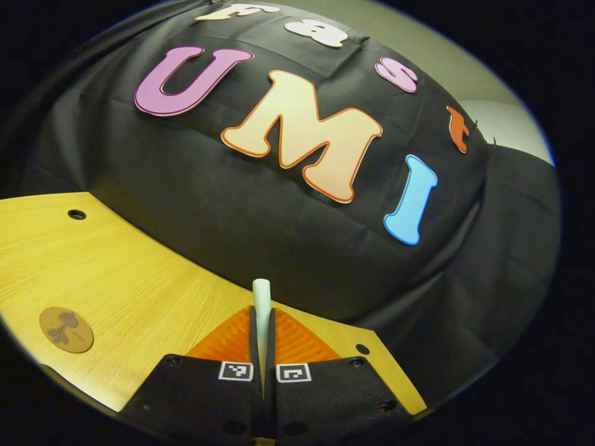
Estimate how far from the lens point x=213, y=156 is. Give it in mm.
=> 385
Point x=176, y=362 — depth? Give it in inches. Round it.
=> 2
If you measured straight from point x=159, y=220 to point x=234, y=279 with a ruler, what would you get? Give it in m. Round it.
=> 0.25
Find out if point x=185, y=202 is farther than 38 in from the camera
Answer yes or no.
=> No
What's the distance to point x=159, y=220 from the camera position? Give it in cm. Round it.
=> 39
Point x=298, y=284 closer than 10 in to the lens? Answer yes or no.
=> No
